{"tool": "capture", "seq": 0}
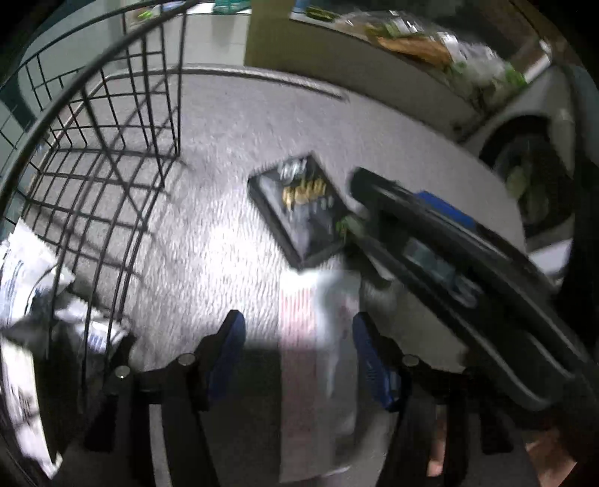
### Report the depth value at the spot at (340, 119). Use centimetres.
17.3

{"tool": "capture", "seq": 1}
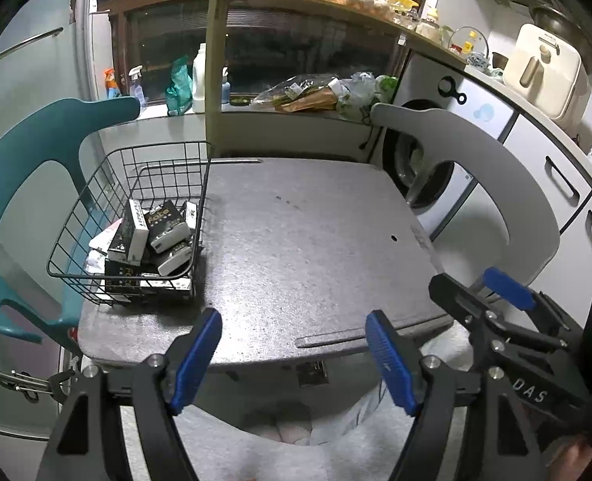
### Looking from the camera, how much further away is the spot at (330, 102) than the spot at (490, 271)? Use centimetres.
81.7

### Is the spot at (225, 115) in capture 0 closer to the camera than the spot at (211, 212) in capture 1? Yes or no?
Yes.

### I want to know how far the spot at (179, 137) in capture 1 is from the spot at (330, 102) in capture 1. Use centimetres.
70.8

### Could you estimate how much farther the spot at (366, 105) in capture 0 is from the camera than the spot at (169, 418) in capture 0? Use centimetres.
14.3

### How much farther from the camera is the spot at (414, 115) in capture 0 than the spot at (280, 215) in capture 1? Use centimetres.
18.7

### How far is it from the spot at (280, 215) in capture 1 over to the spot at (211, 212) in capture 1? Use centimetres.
13.0

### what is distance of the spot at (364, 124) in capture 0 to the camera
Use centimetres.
17.8

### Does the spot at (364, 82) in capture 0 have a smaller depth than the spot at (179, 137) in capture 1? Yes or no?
Yes.

